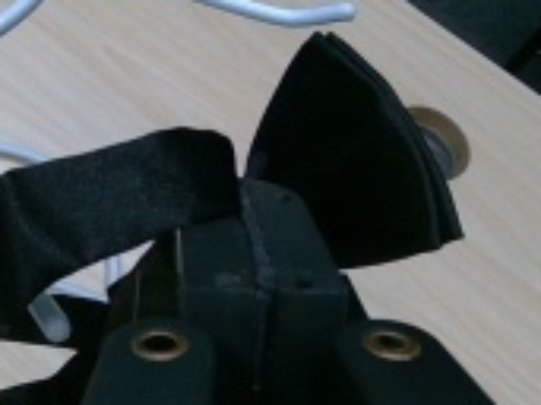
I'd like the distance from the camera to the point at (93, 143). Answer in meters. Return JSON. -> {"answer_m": 0.345}
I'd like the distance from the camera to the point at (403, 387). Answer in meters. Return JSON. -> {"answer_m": 0.067}
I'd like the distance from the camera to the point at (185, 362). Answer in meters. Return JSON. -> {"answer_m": 0.069}
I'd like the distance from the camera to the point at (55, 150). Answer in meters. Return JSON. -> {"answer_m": 0.337}
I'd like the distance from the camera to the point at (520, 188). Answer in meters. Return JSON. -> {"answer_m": 0.409}
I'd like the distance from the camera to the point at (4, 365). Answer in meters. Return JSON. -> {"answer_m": 0.293}
